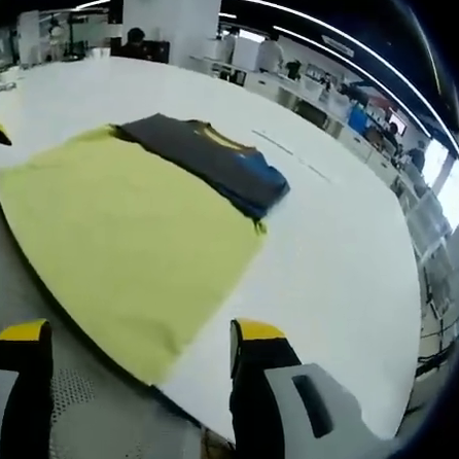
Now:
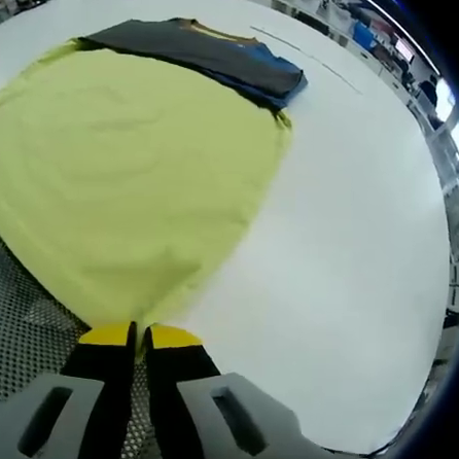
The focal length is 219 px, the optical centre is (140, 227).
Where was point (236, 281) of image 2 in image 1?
[211, 336]
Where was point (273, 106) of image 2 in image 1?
[255, 216]
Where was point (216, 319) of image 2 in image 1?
[196, 358]
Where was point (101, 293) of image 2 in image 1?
[122, 333]
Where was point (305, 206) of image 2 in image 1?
[265, 291]
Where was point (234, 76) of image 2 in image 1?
[230, 188]
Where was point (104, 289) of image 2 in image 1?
[124, 331]
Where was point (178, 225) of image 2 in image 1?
[177, 297]
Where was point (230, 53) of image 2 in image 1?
[232, 164]
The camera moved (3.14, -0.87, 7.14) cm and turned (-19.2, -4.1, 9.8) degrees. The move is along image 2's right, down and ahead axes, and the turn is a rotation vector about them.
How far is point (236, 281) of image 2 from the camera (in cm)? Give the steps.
Match in image 1: (211, 336)
Lens distortion: too large to triangulate
Depth ≈ 12.3 cm
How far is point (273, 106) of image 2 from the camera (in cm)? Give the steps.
Match in image 1: (255, 216)
Lens distortion: too large to triangulate
Depth ≈ 16.5 cm
